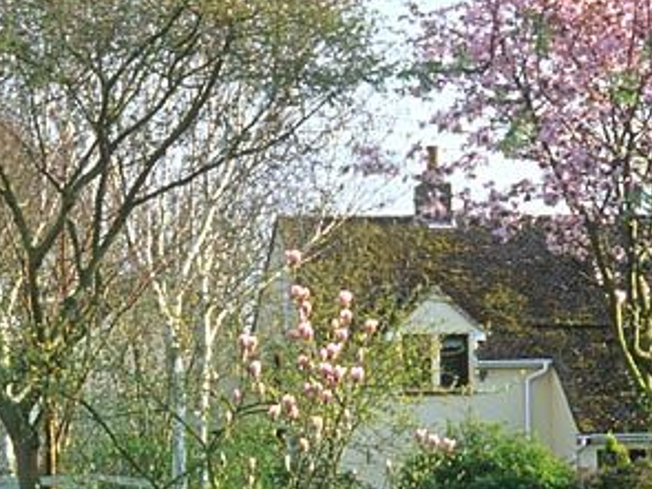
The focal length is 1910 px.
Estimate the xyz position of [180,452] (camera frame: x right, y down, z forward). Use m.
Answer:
(-2.17, 3.09, 28.28)

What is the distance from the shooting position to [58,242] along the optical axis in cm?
2360

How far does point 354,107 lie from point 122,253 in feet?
16.6

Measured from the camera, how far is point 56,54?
1717 centimetres

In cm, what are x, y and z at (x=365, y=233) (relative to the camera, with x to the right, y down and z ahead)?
(66, -18, 3196)

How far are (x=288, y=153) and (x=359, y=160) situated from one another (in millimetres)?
2021

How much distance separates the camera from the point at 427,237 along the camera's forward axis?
1335 inches

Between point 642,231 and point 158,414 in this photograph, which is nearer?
point 642,231

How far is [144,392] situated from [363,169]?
16.5 feet

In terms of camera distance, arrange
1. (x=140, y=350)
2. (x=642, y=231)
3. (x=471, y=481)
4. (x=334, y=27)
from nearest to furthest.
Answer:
1. (x=642, y=231)
2. (x=334, y=27)
3. (x=471, y=481)
4. (x=140, y=350)

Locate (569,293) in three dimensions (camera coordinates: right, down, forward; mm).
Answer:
(4530, 918, 36099)

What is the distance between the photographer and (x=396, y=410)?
24.6 metres

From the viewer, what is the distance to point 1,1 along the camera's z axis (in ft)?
55.2

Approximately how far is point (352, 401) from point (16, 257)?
1095 cm

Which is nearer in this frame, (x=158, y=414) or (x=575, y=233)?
(x=575, y=233)

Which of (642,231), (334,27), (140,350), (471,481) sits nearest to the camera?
(642,231)

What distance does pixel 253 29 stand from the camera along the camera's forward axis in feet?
57.5

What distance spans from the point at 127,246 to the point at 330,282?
4030mm

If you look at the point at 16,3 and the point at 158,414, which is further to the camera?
the point at 158,414

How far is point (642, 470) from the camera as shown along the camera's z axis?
79.0 feet

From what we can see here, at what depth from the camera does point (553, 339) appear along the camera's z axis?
119 ft

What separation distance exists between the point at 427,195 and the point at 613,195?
3347 millimetres

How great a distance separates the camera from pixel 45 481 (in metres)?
17.3
